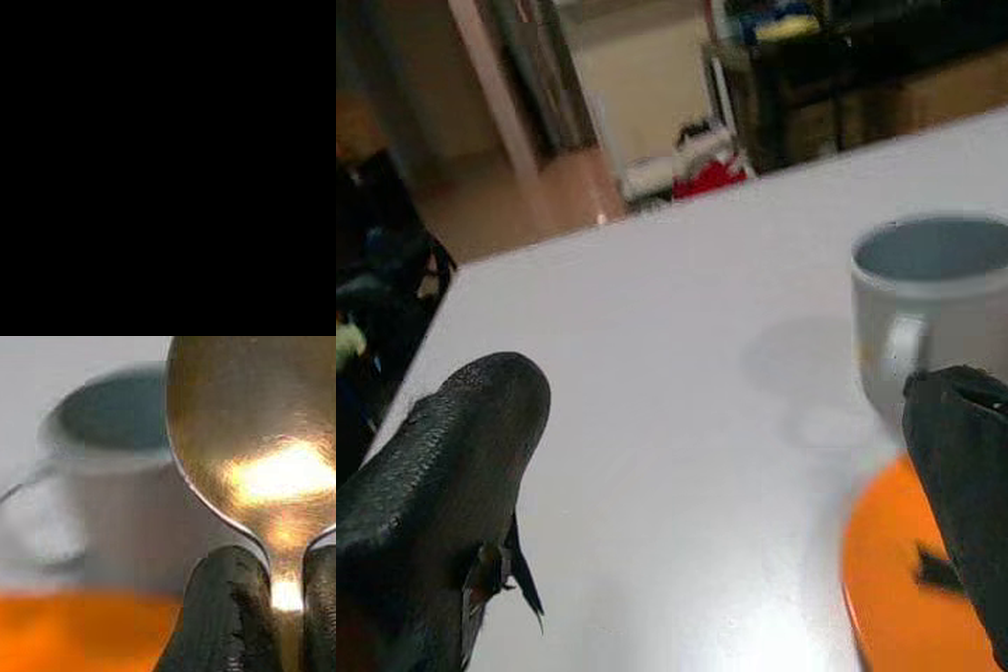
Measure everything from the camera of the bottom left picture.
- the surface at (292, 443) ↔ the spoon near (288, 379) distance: 12mm
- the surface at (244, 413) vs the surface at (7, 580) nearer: the surface at (244, 413)
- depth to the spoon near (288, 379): 115mm
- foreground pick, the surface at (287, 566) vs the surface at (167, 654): the surface at (167, 654)
